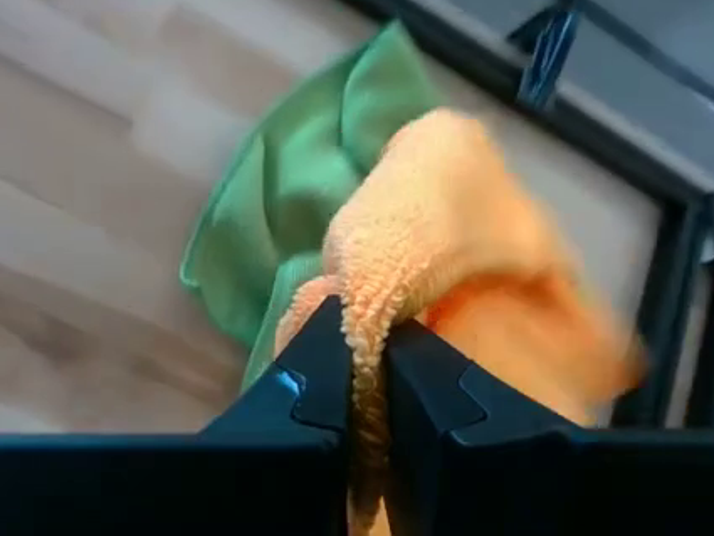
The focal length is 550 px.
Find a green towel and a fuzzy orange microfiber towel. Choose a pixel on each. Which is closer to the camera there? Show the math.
Green towel: pixel (306, 157), depth ≈ 29.2 cm
Fuzzy orange microfiber towel: pixel (444, 251), depth ≈ 11.5 cm
Compare the depths: 11.5 < 29.2
Closer: fuzzy orange microfiber towel
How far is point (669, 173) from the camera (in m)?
0.364
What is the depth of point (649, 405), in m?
0.324
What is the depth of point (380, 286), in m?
0.098
